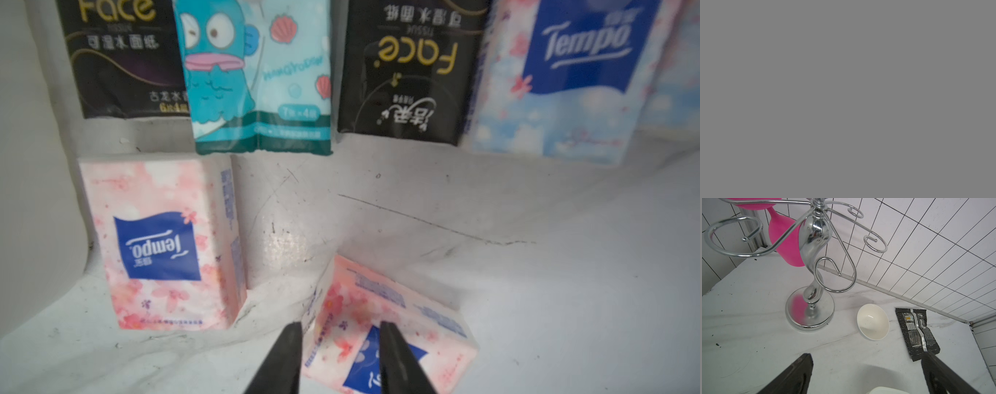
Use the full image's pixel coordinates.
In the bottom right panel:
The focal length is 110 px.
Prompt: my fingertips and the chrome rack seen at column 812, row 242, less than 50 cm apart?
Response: Yep

